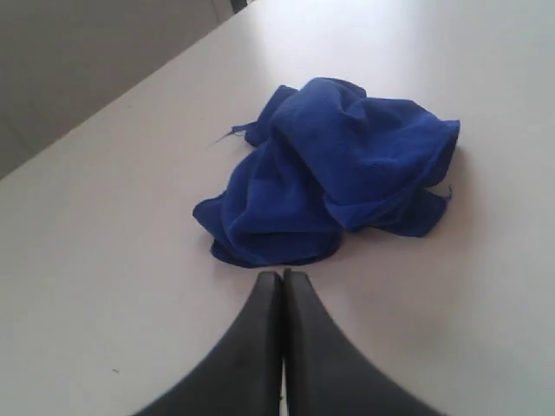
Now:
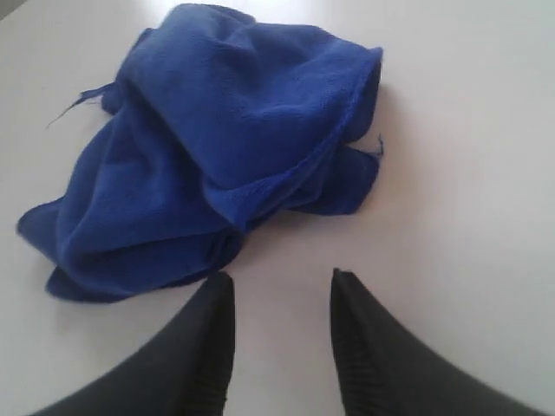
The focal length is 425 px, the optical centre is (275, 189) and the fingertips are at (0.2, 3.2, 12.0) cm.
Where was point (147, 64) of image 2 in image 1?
[294, 120]
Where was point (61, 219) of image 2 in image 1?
[224, 210]
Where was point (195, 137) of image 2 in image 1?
[323, 171]
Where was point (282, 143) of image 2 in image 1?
[380, 182]
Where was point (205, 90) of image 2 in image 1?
[333, 143]
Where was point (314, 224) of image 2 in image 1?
[390, 240]
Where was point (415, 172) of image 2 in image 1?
[473, 214]
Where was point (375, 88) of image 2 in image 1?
[451, 152]
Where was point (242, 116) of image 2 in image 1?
[357, 162]
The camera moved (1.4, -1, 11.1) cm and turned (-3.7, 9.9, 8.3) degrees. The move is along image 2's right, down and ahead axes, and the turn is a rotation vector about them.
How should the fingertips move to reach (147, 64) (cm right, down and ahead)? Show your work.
Same point in image 1: (294, 120)
Lens distortion: small
With the camera's turn undone = (294, 120) rotated by (3.7, -9.9, -8.3) degrees = (208, 94)
Disparity in x = 208 − 147 = 61 px
Pixels from centre = 208 − 275 = -67 px
Depth = (focal length × move right − pixels from centre × move ahead) ÷ disparity = (425 × 1.4 − (-67) × 11.1) ÷ 61 = (595 − (-743.7)) ÷ 61 = 1338.7 ÷ 61 = 21.9 cm
Right of the camera = (x − centre x) × depth ÷ focal length = (147 − 275) × 21.9 ÷ 425 = -6.6 cm
Down from the camera = (y − centre y) × depth ÷ focal length = (64 − 189) × 21.9 ÷ 425 = -6.4 cm
From the fingertips = (right, down, depth) − fingertips = (-6.6, -6.4, 21.9) − (0.2, 3.2, 12.0) = (-6.8, -9.6, 9.9) cm
Would closing now pinch that exact spot? no
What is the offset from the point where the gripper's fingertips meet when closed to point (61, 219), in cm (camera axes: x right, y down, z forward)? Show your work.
Same point in image 1: (224, 210)
Lens distortion: small
With the camera's turn undone = (224, 210) rotated by (3.7, -9.9, -8.3) degrees = (149, 196)
Disparity in x = 149 − 61 = 88 px
Pixels from centre = 149 − 275 = -126 px
Depth = (focal length × move right − pixels from centre × move ahead) ÷ disparity = (425 × 1.4 − (-126) × 11.1) ÷ 88 = (595 − (-1398.6)) ÷ 88 = 1993.6 ÷ 88 = 22.7 cm
Right of the camera = (x − centre x) × depth ÷ focal length = (61 − 275) × 22.7 ÷ 425 = -11.4 cm
Down from the camera = (y − centre y) × depth ÷ focal length = (219 − 189) × 22.7 ÷ 425 = 1.6 cm
From the fingertips = (right, down, depth) − fingertips = (-11.4, 1.6, 22.7) − (0.2, 3.2, 12.0) = (-11.6, -1.6, 10.7) cm
Would closing now pinch that exact spot? no
